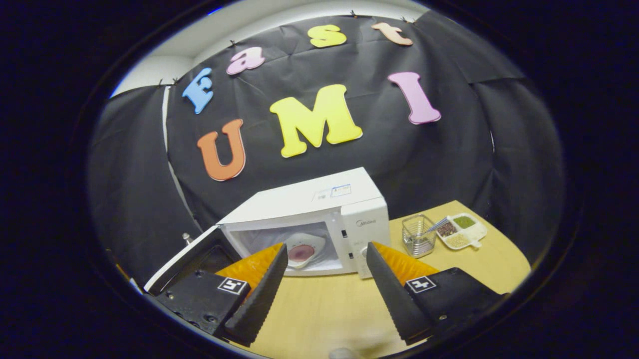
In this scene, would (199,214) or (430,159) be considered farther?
(199,214)

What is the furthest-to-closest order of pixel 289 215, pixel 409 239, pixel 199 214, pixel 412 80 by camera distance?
1. pixel 199 214
2. pixel 412 80
3. pixel 409 239
4. pixel 289 215

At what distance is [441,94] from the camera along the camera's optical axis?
499mm

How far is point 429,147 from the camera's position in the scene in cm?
59.4

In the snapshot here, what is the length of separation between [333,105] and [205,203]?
964 mm

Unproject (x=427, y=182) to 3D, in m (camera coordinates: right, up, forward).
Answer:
(0.497, 0.007, 0.638)

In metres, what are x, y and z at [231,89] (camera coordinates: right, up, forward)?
(-0.492, 0.584, 0.623)

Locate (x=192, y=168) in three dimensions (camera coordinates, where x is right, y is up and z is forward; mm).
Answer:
(-811, 112, 753)

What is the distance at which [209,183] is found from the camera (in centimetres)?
76.9

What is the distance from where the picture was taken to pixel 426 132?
1.898 feet

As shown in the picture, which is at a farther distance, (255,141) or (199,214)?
(199,214)

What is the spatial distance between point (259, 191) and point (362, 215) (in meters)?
0.608

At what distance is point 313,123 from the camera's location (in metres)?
0.652

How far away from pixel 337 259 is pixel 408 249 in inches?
8.35

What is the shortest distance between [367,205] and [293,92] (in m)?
0.663

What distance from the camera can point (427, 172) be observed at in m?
0.626

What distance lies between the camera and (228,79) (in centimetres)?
60.1

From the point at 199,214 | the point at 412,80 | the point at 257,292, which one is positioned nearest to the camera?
the point at 257,292

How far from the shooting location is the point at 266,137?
2.236ft

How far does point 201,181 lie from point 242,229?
68.7 cm

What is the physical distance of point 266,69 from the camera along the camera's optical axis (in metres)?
0.573

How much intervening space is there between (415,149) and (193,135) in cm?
120.9

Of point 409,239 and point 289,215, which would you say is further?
point 409,239
